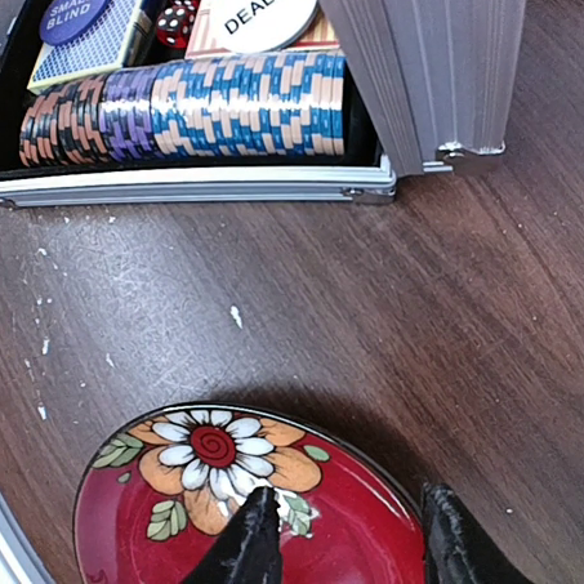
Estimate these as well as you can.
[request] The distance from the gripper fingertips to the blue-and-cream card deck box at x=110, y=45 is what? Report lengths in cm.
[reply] Roughly 20.7 cm.
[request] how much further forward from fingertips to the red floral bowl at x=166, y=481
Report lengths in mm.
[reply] Roughly 44 mm.
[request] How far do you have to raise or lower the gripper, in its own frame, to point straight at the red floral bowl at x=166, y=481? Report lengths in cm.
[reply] Down 5.3 cm.
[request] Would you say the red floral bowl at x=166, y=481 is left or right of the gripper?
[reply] Left.
